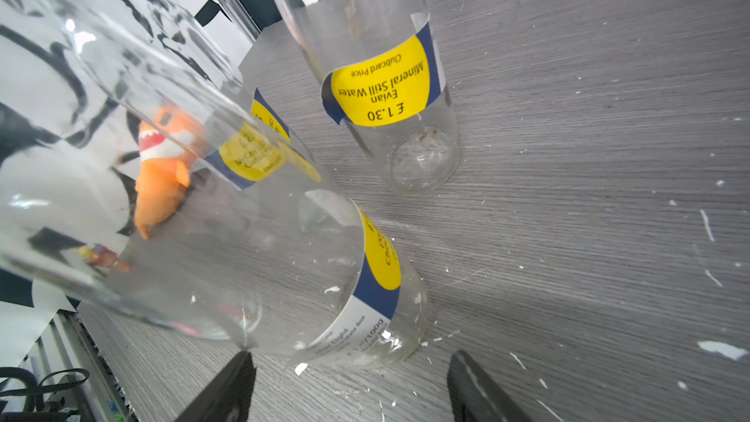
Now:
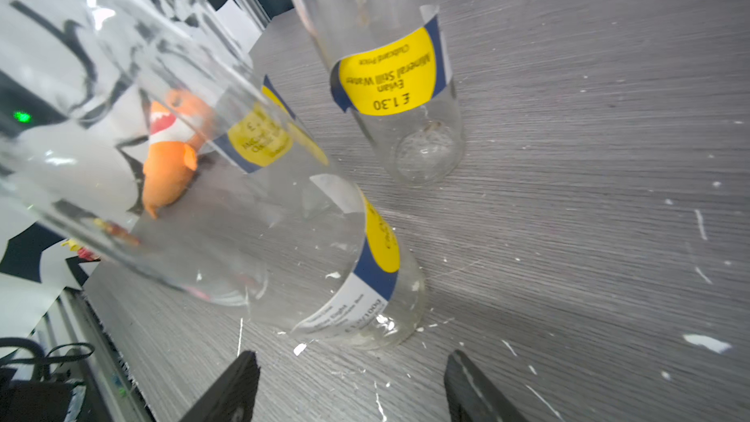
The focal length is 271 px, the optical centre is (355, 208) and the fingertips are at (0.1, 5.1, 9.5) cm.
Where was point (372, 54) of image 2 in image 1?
[364, 65]
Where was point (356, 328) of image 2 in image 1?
[358, 350]
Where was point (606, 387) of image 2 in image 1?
[621, 399]
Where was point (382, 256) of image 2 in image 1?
[382, 274]
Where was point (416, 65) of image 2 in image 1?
[409, 74]
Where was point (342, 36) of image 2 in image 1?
[332, 46]
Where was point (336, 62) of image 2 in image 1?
[328, 75]
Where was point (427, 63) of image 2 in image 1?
[421, 71]
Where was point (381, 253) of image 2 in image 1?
[381, 271]
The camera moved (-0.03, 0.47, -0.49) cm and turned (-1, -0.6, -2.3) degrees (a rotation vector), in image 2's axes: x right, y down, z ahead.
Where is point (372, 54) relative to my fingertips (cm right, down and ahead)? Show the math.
In image 1: (364, 65)
Lens distortion: small
Without the rotation = (364, 65) rotated by (1, 0.6, 2.3) degrees = (373, 59)
Parallax in y = 59 - 54 = 5 px, too small to triangulate
Depth by eye: about 13.2 cm
Right of the camera: about 0.8 cm
Down from the camera: about -7.0 cm
Offset = (right, down, depth) - fingertips = (0.8, -7.0, 13.2) - (0.1, 5.1, 9.5) = (0.7, -12.1, 3.7) cm
Would the fingertips close on that exact spot? no
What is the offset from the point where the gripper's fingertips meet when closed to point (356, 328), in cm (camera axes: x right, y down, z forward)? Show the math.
In image 1: (358, 350)
Lens distortion: small, but non-square pixels can throw off triangulation
Depth by eye: about 12.5 cm
Right of the camera: about 0.0 cm
Down from the camera: about 5.2 cm
Offset = (right, down, depth) - fingertips = (0.0, 5.2, 12.5) - (0.1, 5.1, 9.5) = (-0.1, 0.1, 3.0) cm
Would the fingertips close on that exact spot? no
